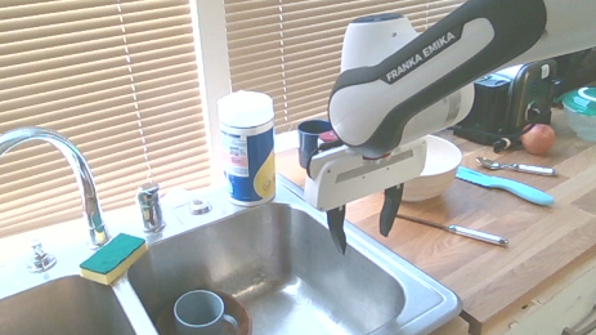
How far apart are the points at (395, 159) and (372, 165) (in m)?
0.043
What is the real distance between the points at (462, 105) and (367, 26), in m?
0.146
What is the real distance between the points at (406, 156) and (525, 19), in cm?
36.6
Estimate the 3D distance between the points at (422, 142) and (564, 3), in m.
0.361
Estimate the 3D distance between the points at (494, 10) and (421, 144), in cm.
34.7
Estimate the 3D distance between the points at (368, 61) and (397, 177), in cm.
20.5
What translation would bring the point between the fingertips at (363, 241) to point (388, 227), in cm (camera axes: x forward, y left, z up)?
0.2, -3.8, 2.2
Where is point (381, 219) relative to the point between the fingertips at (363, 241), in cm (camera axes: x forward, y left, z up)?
1.3, -3.1, 3.2
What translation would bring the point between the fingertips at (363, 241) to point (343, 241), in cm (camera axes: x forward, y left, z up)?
-3.9, 3.8, 0.9
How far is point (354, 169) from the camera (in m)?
0.698
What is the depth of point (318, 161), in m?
0.676
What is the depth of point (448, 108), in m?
0.563
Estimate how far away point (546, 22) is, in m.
0.396
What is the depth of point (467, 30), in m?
0.431
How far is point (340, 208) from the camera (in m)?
0.718
